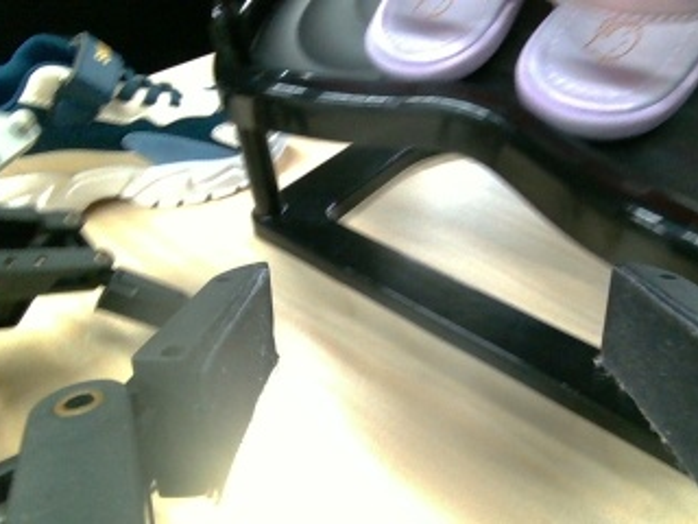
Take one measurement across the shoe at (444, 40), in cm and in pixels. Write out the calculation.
Physical size ≈ 5.1 cm
Edges: (365, 40), (500, 40)
Size in the image = 500 − 365 = 135 px
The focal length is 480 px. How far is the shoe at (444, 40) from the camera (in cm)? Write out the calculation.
Depth = focal length × physical size ÷ size in the image = 480 × 5.1 ÷ 135 = 18.1 cm
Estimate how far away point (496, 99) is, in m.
0.16
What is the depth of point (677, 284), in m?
0.08
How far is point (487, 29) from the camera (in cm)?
16.6
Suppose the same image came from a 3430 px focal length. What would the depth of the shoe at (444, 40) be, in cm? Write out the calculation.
Depth = focal length × physical size ÷ size in the image = 3430 × 5.1 ÷ 135 = 129.6 cm
